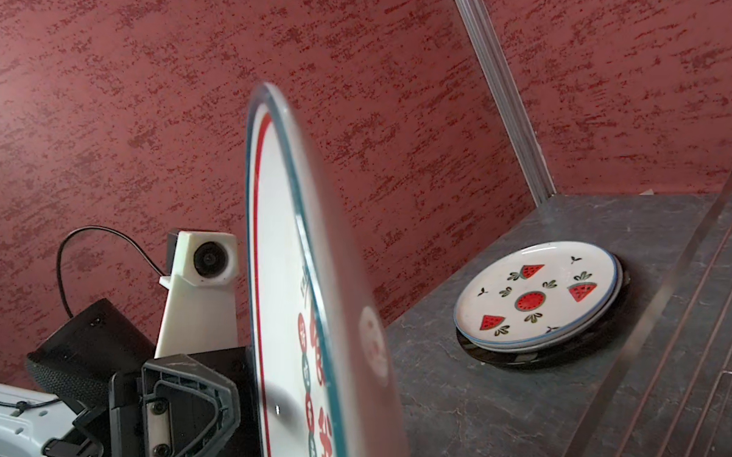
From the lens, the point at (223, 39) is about 68 centimetres away.
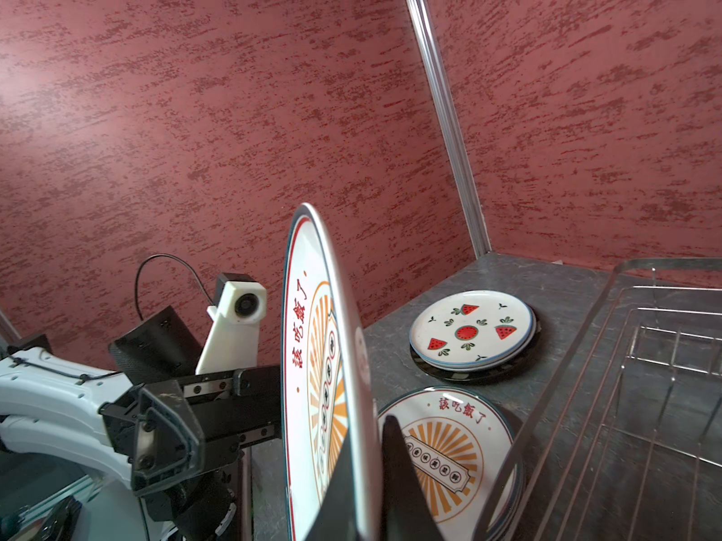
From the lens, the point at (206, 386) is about 26 centimetres away.
